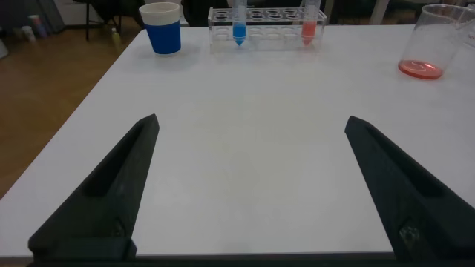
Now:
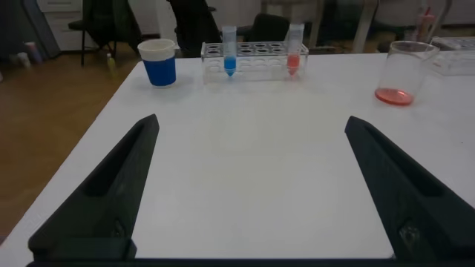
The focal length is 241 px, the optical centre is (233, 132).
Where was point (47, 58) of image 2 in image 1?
[51, 32]
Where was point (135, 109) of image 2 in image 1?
[136, 78]
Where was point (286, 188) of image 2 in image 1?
[299, 163]
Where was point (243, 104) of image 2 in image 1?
[253, 75]
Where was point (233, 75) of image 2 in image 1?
[242, 44]
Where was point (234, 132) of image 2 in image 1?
[242, 103]
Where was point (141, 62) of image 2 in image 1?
[144, 30]
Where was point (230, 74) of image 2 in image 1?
[239, 43]
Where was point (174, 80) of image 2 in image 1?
[178, 48]
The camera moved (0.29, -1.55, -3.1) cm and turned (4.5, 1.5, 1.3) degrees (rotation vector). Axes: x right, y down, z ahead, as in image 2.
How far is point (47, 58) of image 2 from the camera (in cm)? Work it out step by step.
Same point in image 1: (51, 32)
Lens distortion: small
With the camera's turn undone = (51, 32) rotated by (-4.5, -1.5, -1.3) degrees = (44, 56)
Parallax in x = 44 - 47 = -3 px, too small to triangulate
Depth by eye ≈ 266.6 cm
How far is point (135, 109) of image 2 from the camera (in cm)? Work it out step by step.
Same point in image 1: (136, 78)
Lens distortion: small
With the camera's turn undone = (136, 78) rotated by (-4.5, -1.5, -1.3) degrees = (129, 99)
Parallax in y = 99 - 109 = -10 px
Pixels from centre = 99 - 132 = -33 px
Depth = (focal length * move down - pixels from centre * move ahead) / parallax = (241 * (-1.55) - (-33) * (-3.1)) / (-10) = (-373.55 - 102.3) / (-10) = -475.85 / (-10) = 47.6 cm
